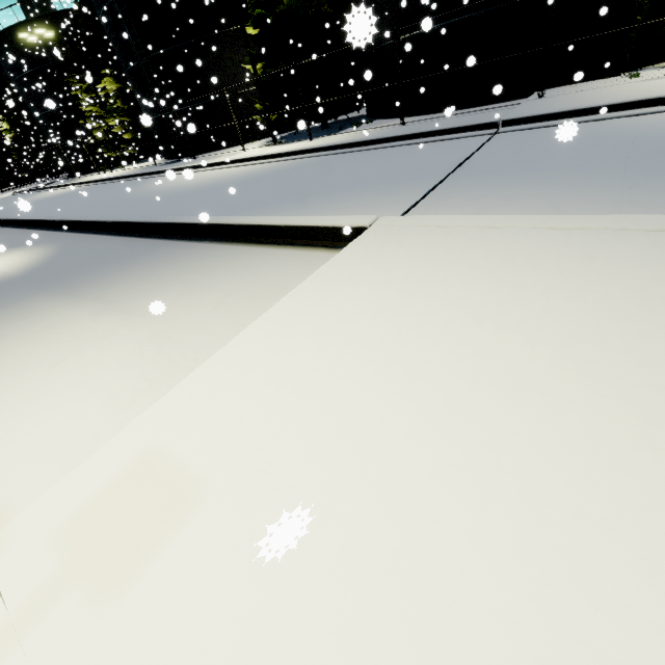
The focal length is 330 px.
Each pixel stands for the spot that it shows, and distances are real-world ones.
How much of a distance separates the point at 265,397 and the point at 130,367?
6.99ft

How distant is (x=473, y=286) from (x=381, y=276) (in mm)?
961

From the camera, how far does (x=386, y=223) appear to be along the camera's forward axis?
192 inches

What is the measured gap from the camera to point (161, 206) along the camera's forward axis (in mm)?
11797

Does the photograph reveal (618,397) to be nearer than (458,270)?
Yes

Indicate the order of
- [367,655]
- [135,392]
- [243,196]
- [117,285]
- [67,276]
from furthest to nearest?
[243,196] → [67,276] → [117,285] → [135,392] → [367,655]

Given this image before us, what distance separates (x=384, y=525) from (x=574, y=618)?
77cm

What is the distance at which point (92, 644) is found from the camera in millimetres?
1519

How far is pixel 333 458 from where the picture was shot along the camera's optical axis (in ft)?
6.57

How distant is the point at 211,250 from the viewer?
7.21 m

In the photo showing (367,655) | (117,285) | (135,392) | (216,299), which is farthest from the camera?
(117,285)

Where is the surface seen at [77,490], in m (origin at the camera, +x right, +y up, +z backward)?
(-1.72, -1.07, -2.24)

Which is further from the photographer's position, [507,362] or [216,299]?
[216,299]

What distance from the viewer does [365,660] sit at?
1.28 metres

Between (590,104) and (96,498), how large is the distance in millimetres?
12392

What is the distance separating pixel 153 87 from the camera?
23438 mm

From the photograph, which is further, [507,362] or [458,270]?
[458,270]

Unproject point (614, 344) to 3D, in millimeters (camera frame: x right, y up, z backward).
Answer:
(1909, -81, -2250)

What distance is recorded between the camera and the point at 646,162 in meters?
5.40

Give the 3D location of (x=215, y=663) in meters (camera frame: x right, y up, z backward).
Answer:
(-0.48, -1.37, -1.38)

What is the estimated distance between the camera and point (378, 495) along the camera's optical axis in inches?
70.0

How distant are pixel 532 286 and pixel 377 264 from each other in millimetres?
1633

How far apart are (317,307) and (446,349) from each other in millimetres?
1438
